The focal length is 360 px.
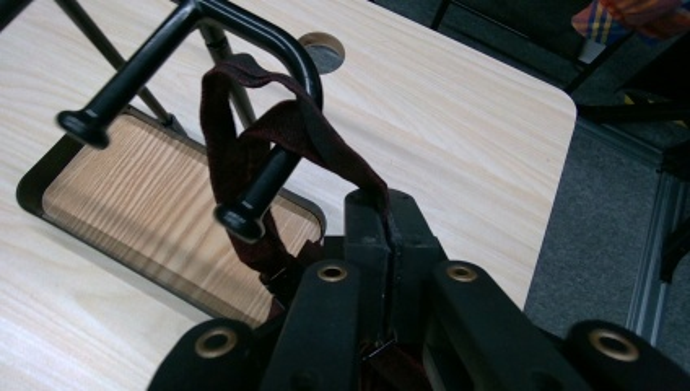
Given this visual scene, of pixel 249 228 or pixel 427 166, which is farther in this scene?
pixel 427 166

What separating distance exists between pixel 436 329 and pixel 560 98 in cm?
36.4

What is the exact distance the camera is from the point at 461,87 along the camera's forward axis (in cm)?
34.3

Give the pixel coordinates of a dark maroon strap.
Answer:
(244, 153)

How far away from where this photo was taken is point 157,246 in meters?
0.258

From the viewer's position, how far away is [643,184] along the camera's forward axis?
1.080 metres

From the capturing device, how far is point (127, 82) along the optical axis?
0.311 feet

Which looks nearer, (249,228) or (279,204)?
(249,228)

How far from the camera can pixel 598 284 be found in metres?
0.963

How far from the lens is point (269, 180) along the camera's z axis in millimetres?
73

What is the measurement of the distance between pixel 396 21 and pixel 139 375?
0.376 metres

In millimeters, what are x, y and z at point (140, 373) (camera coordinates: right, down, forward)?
(-137, 120, 236)

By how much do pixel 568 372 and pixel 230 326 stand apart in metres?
0.052

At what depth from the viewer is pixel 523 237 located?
298 mm

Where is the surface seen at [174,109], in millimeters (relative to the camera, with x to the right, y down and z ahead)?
(-146, -73, 303)

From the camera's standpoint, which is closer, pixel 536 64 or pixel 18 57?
pixel 18 57

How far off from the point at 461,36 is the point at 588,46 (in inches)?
15.63

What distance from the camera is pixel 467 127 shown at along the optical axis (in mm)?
328
